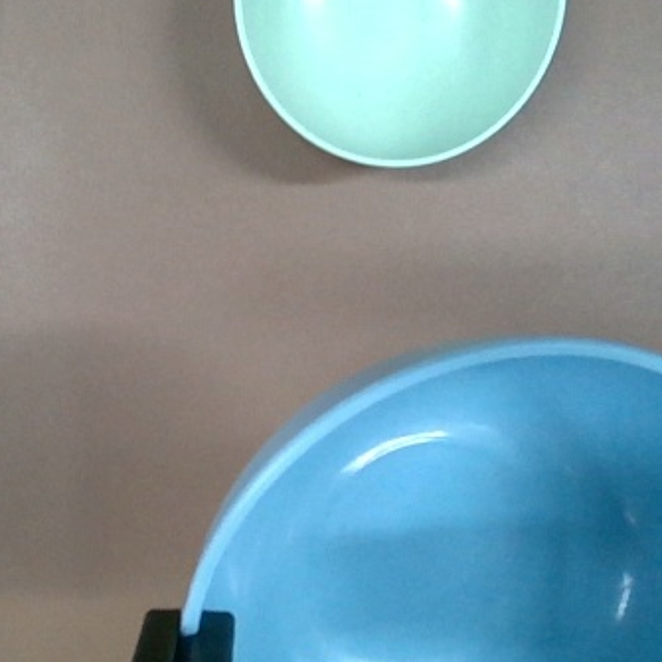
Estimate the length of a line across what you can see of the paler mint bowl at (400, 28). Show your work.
True size ≈ 13.0 cm
Edge pixels: (240, 40), (558, 40)
Size in the image = 558 − 240 = 318 px
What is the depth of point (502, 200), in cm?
37.8
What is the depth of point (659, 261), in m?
0.387
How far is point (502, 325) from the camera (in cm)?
39.1
